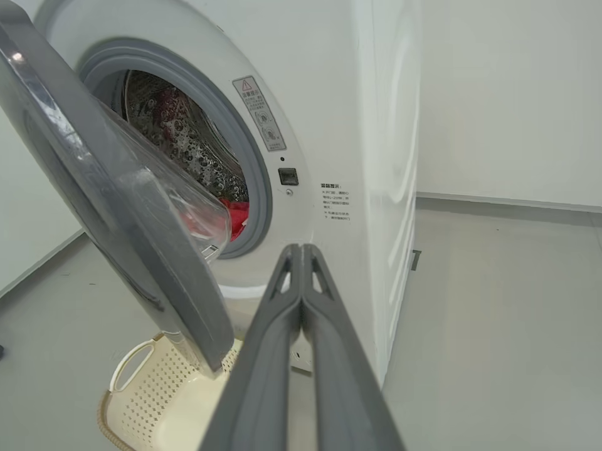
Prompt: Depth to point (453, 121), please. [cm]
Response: 74.4 cm.

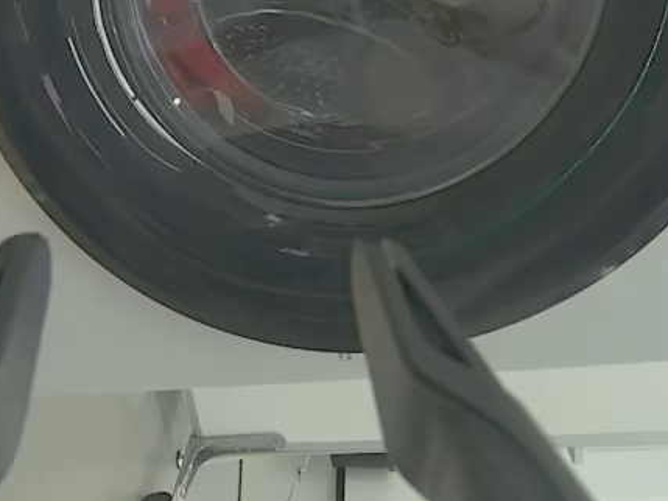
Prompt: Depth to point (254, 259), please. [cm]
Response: 47.9 cm.

